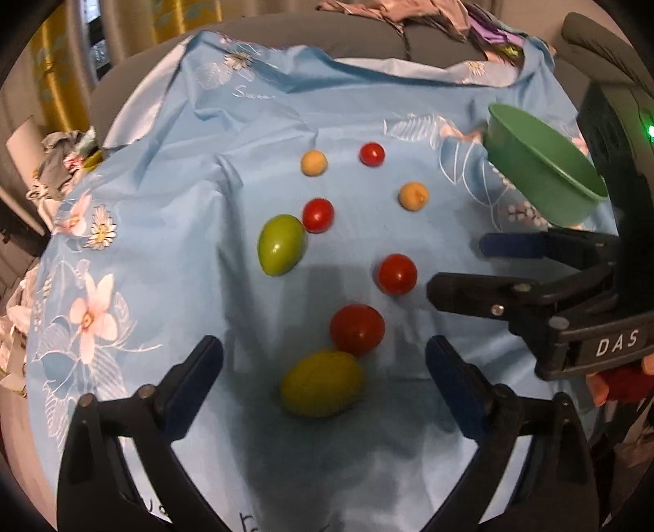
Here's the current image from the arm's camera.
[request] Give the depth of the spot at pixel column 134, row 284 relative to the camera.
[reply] approximately 17.0 cm
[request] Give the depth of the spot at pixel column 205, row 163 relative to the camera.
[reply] approximately 21.2 cm
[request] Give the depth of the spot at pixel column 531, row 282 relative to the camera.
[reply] approximately 7.2 cm
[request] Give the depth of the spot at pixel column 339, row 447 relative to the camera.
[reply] approximately 10.0 cm
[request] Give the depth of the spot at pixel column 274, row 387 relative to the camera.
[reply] approximately 12.4 cm
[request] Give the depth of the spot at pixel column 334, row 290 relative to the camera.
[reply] approximately 17.4 cm
